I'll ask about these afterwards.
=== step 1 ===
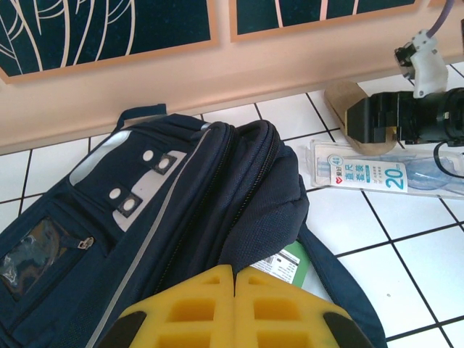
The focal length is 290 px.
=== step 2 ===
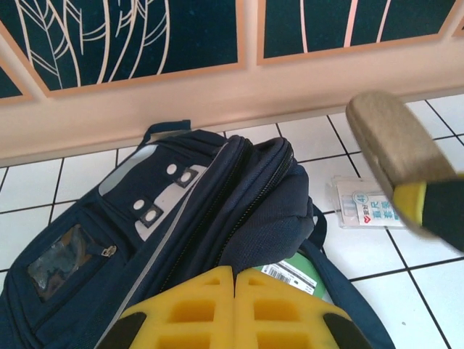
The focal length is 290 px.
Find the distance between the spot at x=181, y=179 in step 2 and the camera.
approx. 0.393 metres
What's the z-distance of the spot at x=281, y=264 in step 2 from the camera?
approx. 0.327 metres
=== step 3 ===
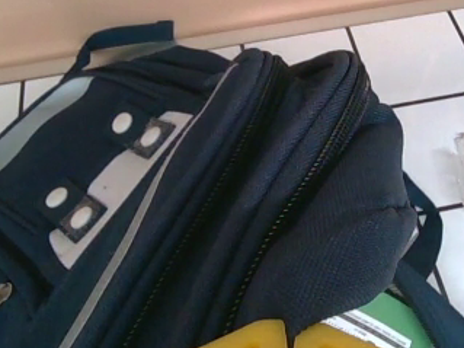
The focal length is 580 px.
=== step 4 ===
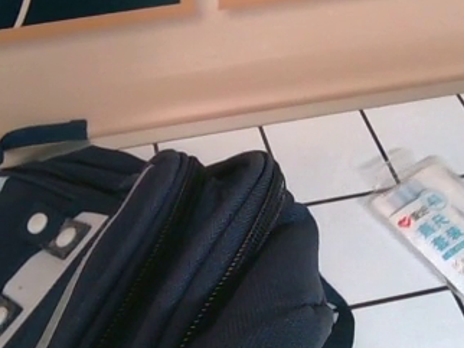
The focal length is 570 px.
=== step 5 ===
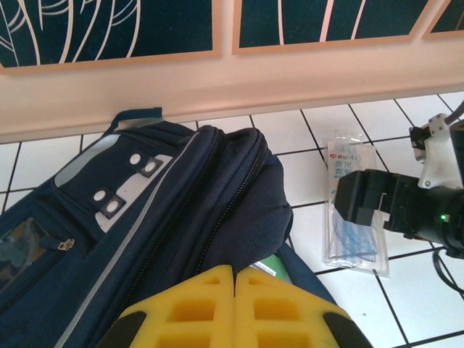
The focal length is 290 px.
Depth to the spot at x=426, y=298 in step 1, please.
approx. 0.336 metres
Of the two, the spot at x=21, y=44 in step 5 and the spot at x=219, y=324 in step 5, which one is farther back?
the spot at x=21, y=44 in step 5
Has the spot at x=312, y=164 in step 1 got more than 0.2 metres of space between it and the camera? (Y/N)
Y
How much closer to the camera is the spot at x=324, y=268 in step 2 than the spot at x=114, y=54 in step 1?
0.099 metres
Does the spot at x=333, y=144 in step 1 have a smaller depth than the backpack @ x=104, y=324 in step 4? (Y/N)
N
